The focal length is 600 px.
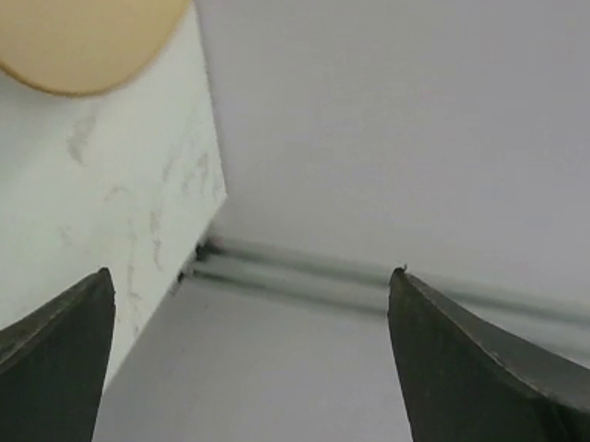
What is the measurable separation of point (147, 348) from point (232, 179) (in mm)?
132

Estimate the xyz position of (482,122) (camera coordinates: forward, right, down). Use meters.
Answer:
(0.334, 0.103, -0.054)

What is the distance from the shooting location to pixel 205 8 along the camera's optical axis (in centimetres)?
33.7

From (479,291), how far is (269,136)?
17.5cm

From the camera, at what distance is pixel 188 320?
42.8 centimetres

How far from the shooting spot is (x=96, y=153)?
10.60 inches

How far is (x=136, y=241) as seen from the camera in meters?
0.32

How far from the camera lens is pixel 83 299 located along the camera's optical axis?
128 millimetres

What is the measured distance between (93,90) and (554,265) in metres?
0.30

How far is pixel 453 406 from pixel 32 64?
161 millimetres

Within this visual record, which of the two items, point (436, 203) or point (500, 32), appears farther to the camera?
point (436, 203)

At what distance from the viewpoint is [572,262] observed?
37.7 centimetres

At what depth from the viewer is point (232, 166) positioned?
0.41m

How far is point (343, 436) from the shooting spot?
0.36 metres

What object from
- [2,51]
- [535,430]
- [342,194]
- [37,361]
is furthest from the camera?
[342,194]

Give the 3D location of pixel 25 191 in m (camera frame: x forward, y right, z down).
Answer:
(0.227, -0.106, -0.012)

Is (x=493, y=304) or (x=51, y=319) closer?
(x=51, y=319)

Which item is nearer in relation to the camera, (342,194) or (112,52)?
(112,52)

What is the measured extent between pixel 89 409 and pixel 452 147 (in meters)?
0.27

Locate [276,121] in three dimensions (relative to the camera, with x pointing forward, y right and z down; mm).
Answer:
(375, -12, -63)

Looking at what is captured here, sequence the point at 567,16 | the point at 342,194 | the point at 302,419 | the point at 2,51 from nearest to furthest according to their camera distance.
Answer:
the point at 2,51
the point at 567,16
the point at 302,419
the point at 342,194

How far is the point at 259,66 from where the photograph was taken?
1.155 feet

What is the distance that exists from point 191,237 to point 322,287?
0.11 m
